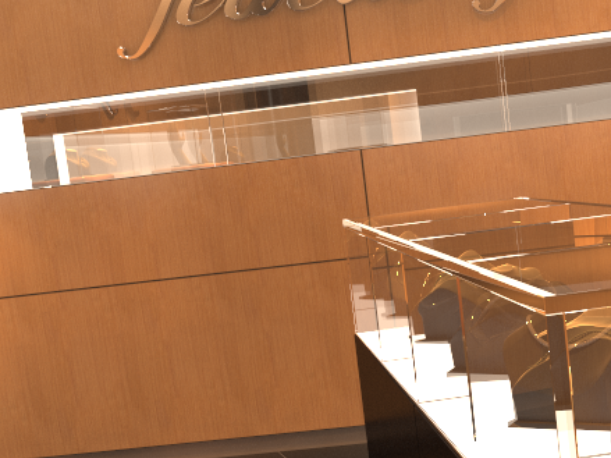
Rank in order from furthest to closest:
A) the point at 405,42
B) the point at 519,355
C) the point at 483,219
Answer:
the point at 405,42 → the point at 483,219 → the point at 519,355

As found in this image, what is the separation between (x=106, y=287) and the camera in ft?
20.2

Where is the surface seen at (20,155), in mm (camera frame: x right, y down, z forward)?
(-1398, -357, 6153)

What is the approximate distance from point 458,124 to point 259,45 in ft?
3.35

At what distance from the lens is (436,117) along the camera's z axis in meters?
5.91

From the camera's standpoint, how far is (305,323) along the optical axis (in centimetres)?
604

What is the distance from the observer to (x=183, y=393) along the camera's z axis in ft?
20.2

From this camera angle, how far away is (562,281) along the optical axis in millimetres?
1659

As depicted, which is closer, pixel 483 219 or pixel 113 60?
pixel 483 219

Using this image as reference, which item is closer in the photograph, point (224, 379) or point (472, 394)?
point (472, 394)

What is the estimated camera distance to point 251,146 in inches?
237

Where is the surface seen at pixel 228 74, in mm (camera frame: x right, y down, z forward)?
(-365, -736, 6006)

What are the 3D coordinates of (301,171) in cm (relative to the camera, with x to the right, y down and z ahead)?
(-2, -27, 600)

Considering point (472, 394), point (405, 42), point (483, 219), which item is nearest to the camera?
point (472, 394)

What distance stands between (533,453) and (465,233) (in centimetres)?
113

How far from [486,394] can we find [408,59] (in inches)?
161

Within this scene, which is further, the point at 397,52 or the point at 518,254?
the point at 397,52

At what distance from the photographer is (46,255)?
6.17m

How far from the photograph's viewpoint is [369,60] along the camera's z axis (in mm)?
5923

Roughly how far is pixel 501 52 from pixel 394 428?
9.97 ft

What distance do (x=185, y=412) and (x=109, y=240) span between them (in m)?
0.94

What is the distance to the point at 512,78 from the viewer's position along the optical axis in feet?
19.2

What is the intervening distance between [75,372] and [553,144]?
8.54 feet
